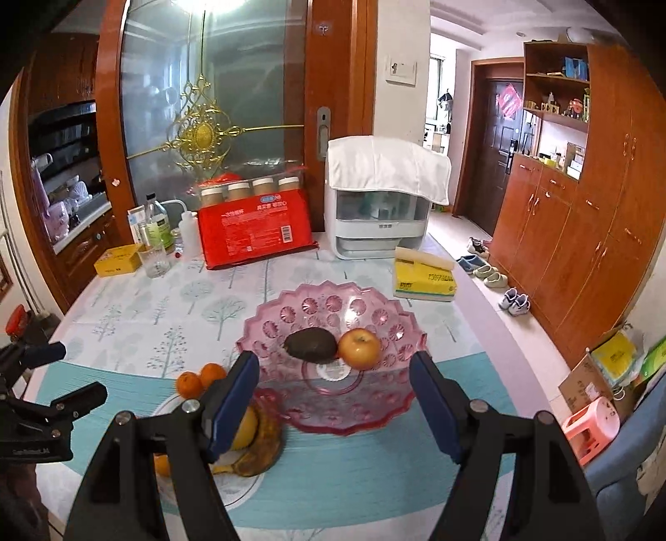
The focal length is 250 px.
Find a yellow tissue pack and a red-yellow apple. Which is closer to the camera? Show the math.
Yellow tissue pack: at (425, 281), depth ~ 50.5 cm
Red-yellow apple: at (359, 348), depth ~ 35.9 cm
Compare the depths: 35.9 < 50.5
Answer: red-yellow apple
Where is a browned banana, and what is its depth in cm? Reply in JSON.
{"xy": [258, 456], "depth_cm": 25.2}
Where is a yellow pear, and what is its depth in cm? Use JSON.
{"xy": [246, 429], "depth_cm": 26.0}
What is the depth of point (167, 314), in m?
0.470
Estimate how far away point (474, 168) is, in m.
2.626
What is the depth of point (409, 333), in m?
0.385
